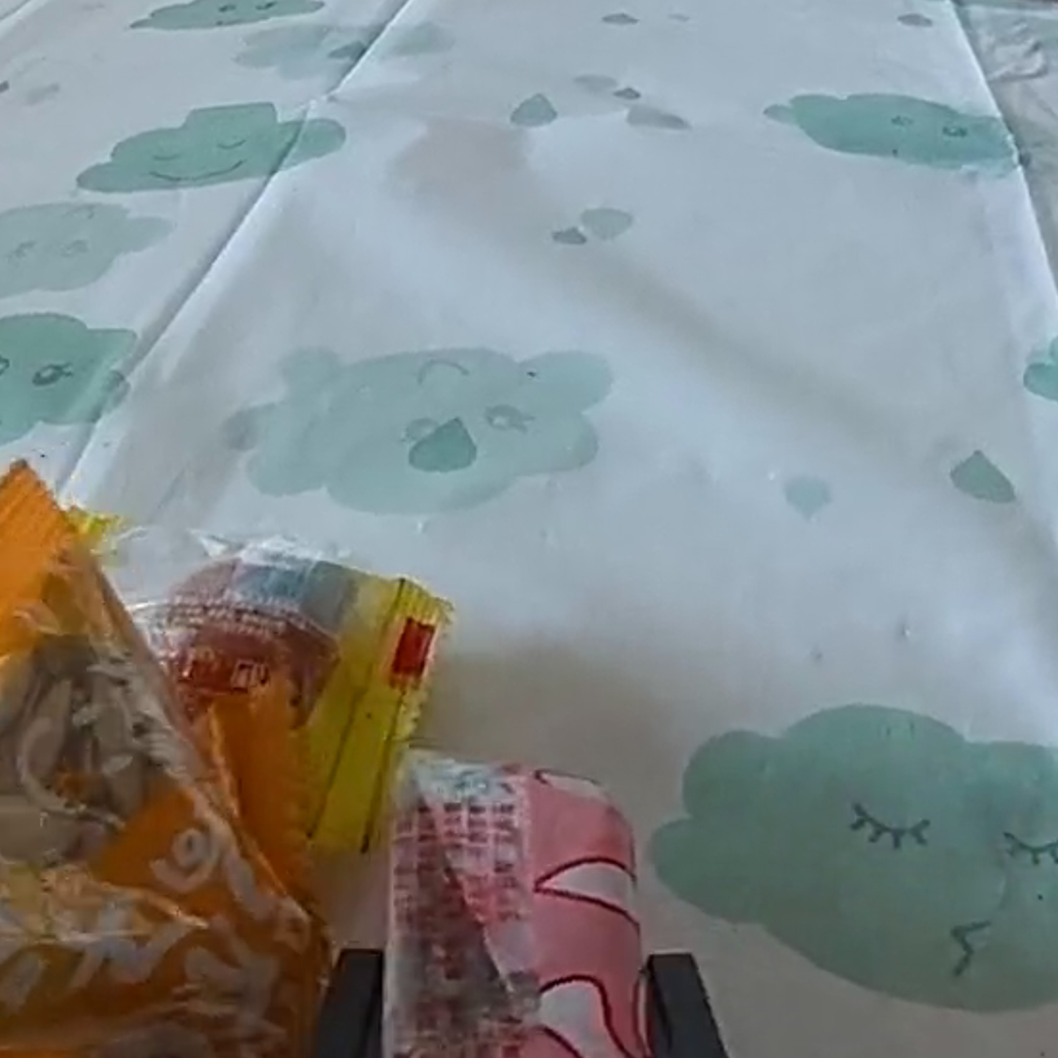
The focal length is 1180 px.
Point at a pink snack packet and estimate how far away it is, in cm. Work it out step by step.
Location: (519, 1016)
Edges: (384, 1037), (649, 1041)
Size in the image = sqrt((649 - 384)**2 + (1041 - 1037)**2) = 265 px
Physical size ~ 2.4 cm
Depth = focal length * physical size / size in the image = 1180 * 2.4 / 265 = 10.7 cm
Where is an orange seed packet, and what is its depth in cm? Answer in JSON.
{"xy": [31, 859], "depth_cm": 11.0}
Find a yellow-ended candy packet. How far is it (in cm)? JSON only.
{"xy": [298, 669], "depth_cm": 14.4}
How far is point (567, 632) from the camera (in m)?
0.171
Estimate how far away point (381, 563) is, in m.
0.181
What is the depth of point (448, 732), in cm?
16.1
